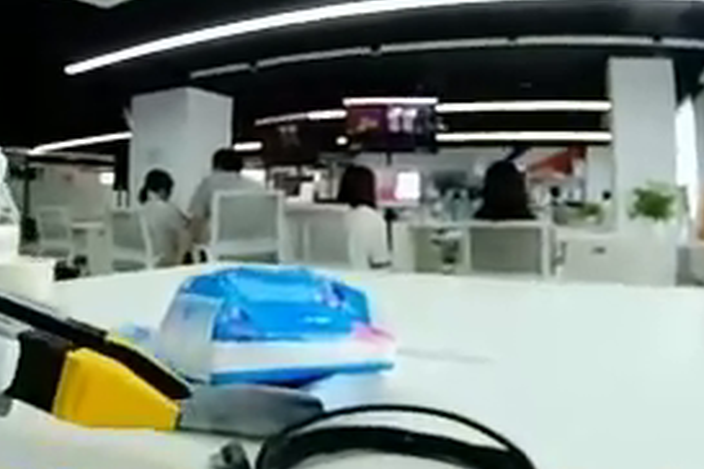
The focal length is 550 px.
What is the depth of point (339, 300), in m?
0.36
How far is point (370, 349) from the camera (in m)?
0.34
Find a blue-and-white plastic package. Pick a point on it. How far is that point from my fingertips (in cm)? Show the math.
Where the fingertips would meet: at (338, 467), depth ~ 12.8 cm
Blue-and-white plastic package: at (246, 323), depth ~ 30.6 cm
Forward = object depth - fingertip depth = 30.6 - 12.8 = 17.8 cm
Right of the fingertips ~ -3.7 cm
Down from the fingertips ~ -1.0 cm
Straight-line distance = sqrt(forward**2 + right**2 + down**2) = sqrt(17.8**2 + (-3.7)**2 + (-1.0)**2) = 18.2 cm
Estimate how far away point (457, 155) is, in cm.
544.1
